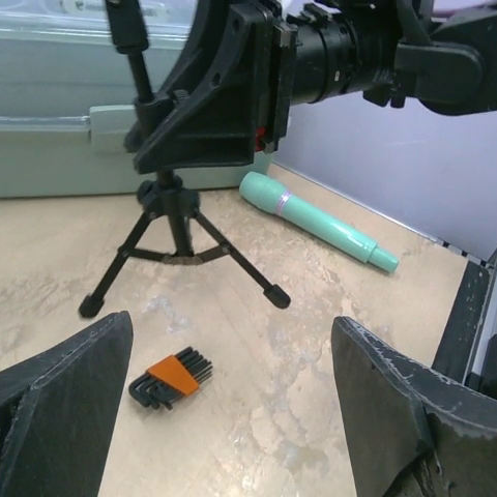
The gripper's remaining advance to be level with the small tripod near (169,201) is 18.9 cm.
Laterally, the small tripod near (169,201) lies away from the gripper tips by 6.0 cm left.
